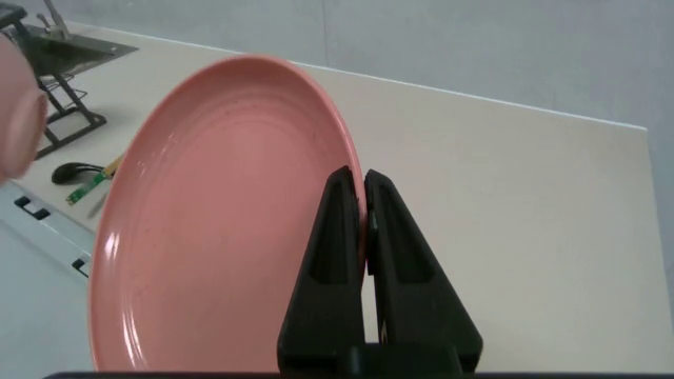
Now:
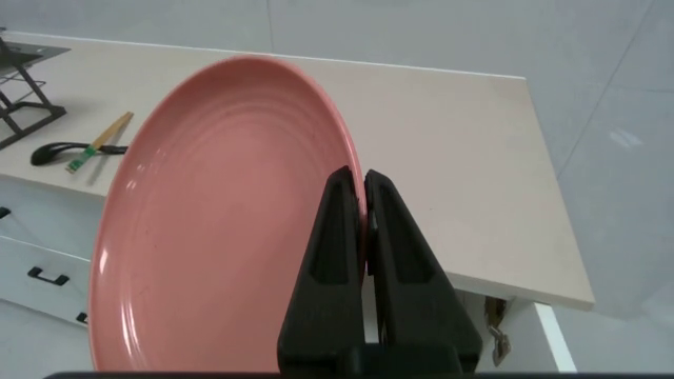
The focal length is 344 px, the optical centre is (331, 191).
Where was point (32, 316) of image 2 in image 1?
hidden
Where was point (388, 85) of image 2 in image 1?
[446, 121]
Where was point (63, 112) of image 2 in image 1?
[103, 121]
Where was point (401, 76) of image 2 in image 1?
[467, 108]
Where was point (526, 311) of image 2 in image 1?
out of view
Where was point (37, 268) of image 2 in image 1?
[80, 261]
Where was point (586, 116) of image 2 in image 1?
out of view
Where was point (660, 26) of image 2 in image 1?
out of view
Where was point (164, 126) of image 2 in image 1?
moved
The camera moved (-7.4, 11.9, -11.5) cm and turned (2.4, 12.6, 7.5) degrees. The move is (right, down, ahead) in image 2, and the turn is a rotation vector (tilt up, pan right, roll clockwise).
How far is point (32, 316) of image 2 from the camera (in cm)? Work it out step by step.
Same point in image 1: hidden, so can't triangulate
Depth by eye ≈ 119.9 cm
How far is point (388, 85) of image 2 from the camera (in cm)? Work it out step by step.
Same point in image 1: (446, 121)
Lens distortion: small
Without the rotation = (446, 121) rotated by (-2.4, -12.6, -7.5) degrees = (358, 130)
Parallax in y = 130 - 85 = 45 px
Pixels from centre = 130 - 191 = -61 px
Depth = (focal length · move down - pixels from centre · move ahead) / parallax = (344 · 11.9 - (-61) · (-11.5)) / 45 = (4093.6 - 701.5) / 45 = 3392.1 / 45 = 75.4 cm
